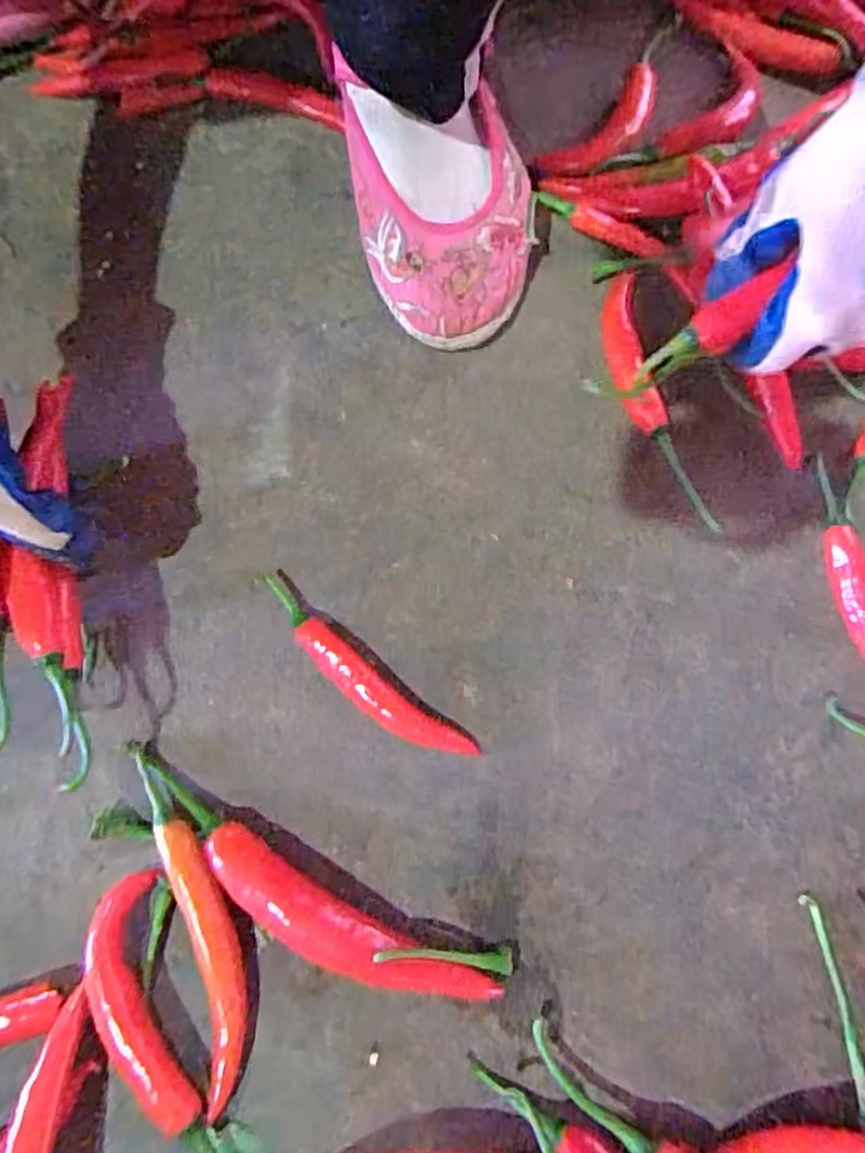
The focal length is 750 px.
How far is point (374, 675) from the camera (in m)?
0.357
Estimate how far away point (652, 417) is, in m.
0.393
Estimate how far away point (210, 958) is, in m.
0.325
